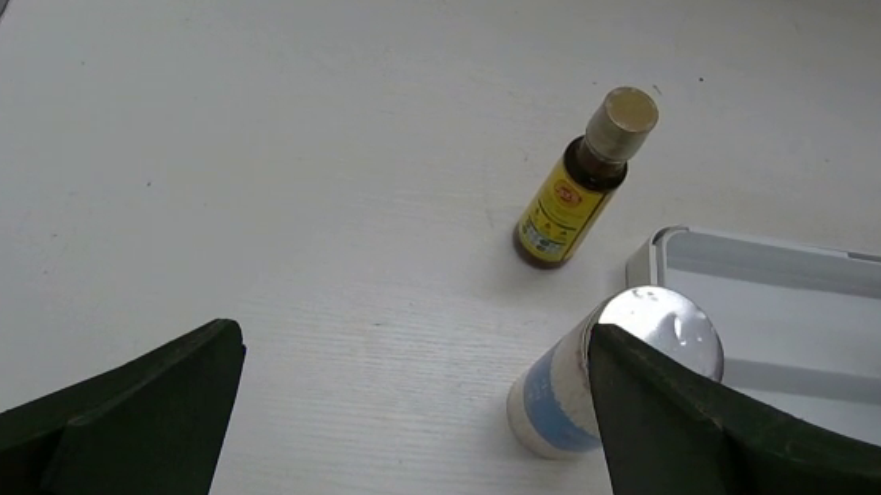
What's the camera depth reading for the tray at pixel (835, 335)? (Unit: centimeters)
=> 43.5
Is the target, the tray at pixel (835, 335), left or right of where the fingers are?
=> right
